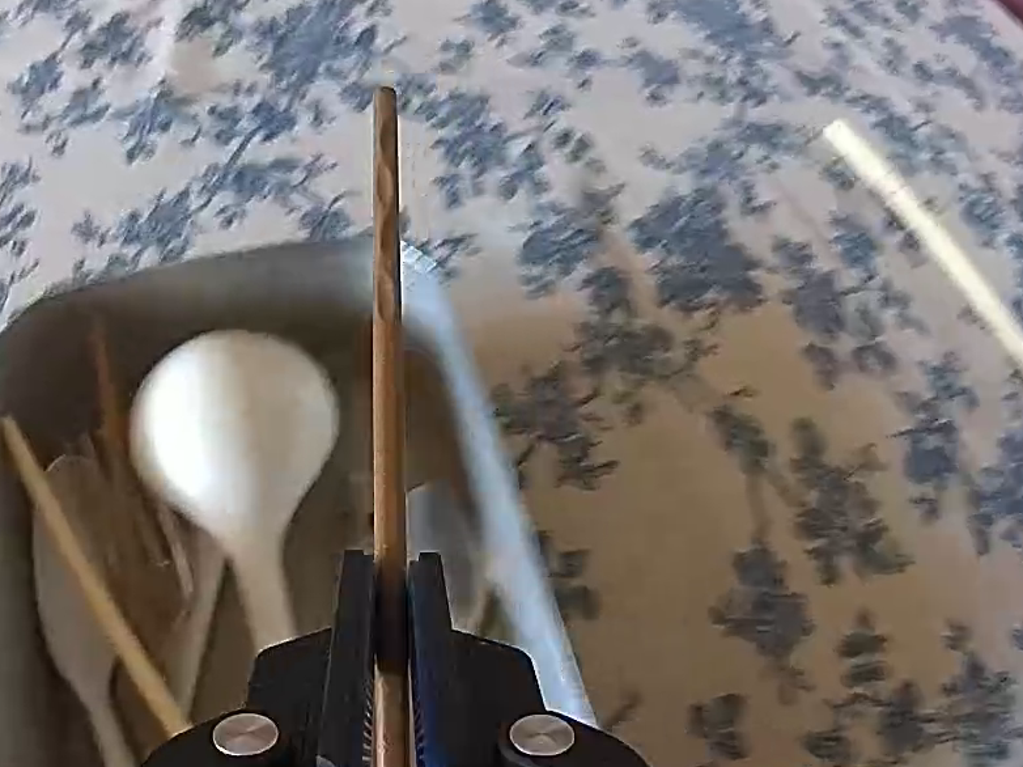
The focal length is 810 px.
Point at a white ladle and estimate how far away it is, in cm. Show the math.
Pixel: (237, 411)
Endpoints: (136, 466), (300, 500)
Apparent size = √((300 - 136)² + (500 - 466)²) = 167 px
True size ≈ 4.2 cm
Distance = focal length × true size / apparent size = 810 × 4.2 / 167 = 20.4 cm
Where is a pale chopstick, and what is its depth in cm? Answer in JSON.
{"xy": [41, 494], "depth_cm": 18.6}
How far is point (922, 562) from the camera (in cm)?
21.4
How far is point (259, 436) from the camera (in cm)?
19.5
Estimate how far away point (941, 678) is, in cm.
19.2
